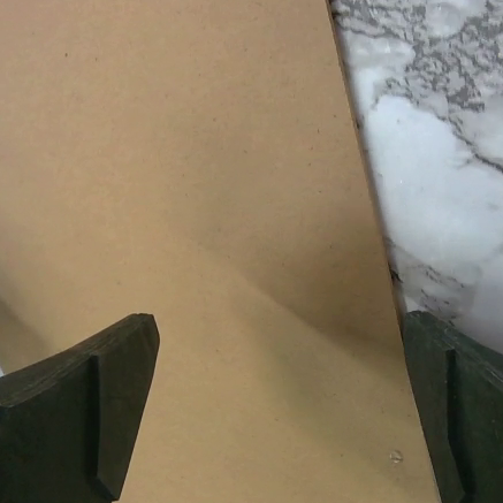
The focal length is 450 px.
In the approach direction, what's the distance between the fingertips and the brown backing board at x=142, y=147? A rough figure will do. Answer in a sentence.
Ignoring sideways offset, the brown backing board is ahead of the fingertips along the gripper's axis by 0.08 meters.
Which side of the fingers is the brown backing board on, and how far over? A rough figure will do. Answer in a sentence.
The off-center distance of the brown backing board from the gripper centerline is 0.06 meters to the left.
